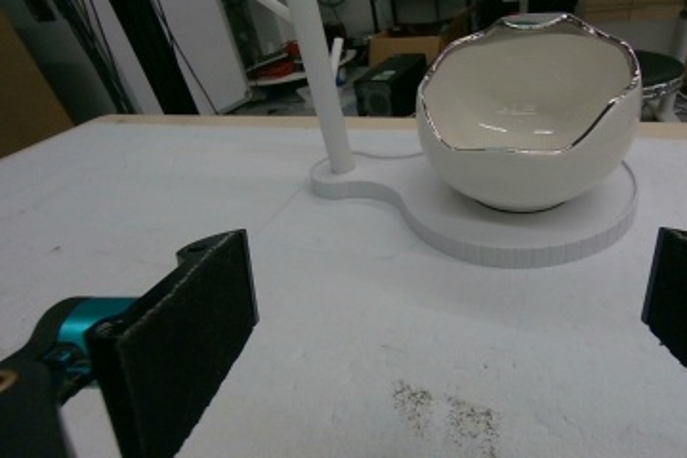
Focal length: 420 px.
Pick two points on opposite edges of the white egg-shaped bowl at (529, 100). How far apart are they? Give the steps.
Actual span ≈ 12.3 cm
Edges: (416, 113), (638, 113)
Span in the image = 638 − 416 = 222 px
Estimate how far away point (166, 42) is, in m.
1.339
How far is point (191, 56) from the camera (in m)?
2.242
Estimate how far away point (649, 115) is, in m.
1.669
